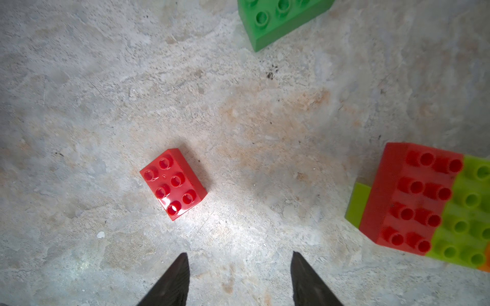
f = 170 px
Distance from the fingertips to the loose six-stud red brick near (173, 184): 77mm.
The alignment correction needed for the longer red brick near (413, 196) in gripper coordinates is 109mm to the right and 22mm up.
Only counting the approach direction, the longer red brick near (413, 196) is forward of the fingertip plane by 25mm.
